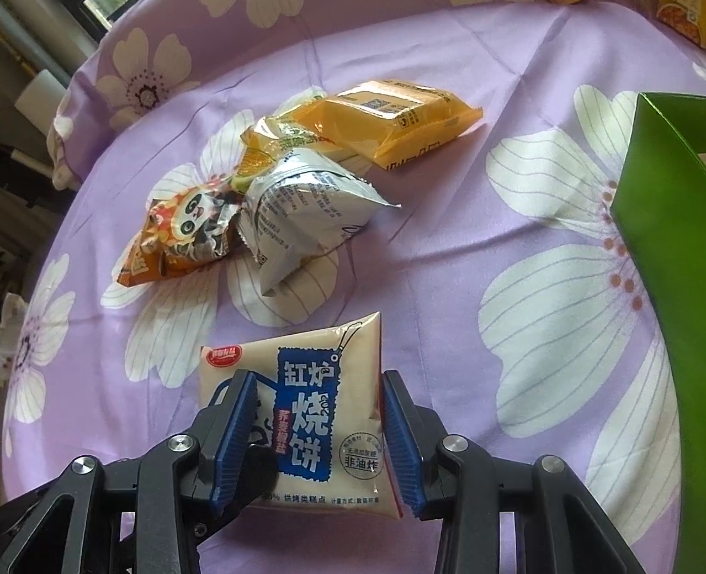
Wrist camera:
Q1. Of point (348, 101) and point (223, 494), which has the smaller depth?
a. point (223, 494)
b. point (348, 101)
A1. a

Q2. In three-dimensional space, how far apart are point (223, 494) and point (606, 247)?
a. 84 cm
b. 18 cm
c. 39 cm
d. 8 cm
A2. b

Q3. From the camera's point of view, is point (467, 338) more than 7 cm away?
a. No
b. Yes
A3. b

